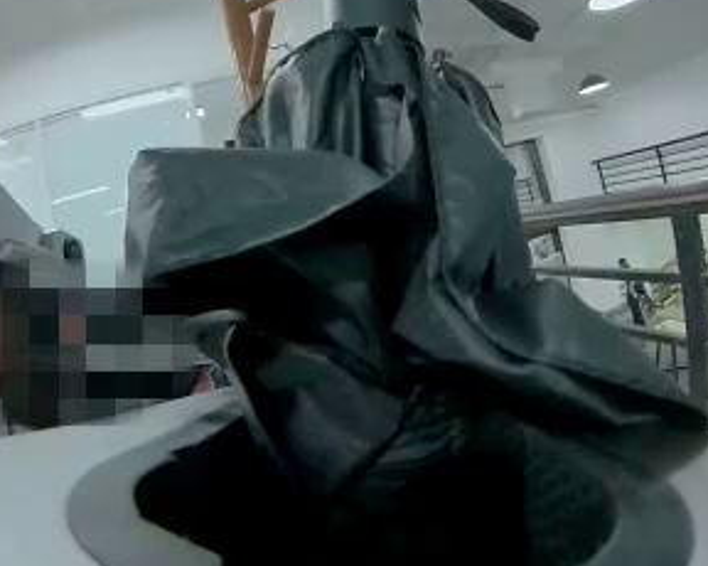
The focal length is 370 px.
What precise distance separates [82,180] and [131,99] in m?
0.742

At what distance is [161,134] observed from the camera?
2.555 metres

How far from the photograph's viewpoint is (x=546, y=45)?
15.962 ft

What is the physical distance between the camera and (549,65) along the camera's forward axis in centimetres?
515.6

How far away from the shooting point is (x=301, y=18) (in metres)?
2.666

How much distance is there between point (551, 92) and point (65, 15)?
267.75 inches

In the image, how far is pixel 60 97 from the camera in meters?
2.292

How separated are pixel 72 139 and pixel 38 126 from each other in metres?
0.340

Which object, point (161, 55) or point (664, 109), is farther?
point (664, 109)

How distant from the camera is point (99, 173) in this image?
8.127 feet

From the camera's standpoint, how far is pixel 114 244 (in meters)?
2.573

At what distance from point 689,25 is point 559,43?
2.209m

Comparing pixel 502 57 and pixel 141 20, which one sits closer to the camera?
pixel 141 20

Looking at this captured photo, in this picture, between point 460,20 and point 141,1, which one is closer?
point 141,1

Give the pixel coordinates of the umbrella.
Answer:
(404, 286)

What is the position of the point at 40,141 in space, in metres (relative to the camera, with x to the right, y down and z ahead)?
(-2.504, -0.980, 2.314)

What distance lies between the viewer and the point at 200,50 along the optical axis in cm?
251.0

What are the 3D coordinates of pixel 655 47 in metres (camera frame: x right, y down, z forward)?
(5.066, -3.660, 4.255)
